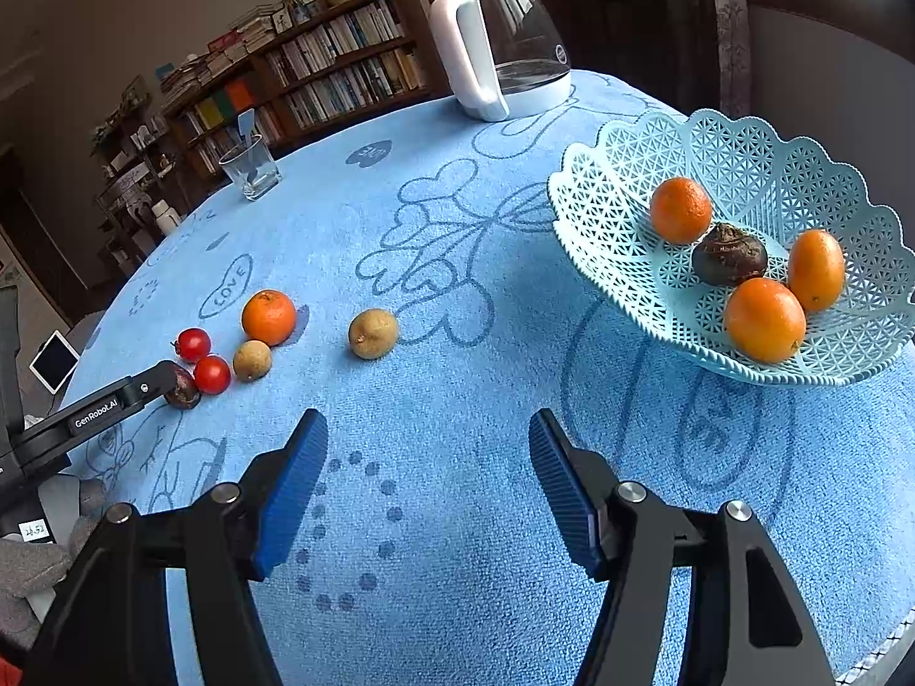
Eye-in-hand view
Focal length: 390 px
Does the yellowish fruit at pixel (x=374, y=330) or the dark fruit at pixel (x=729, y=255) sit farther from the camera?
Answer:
Probably the yellowish fruit.
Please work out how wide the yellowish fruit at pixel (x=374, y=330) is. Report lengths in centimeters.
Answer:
Around 2.7cm across.
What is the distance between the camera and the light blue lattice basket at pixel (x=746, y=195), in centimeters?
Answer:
Approximately 18.2cm.
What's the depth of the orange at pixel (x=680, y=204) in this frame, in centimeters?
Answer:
The depth is 17.1cm.
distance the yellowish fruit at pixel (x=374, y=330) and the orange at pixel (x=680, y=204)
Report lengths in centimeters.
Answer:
18.1cm
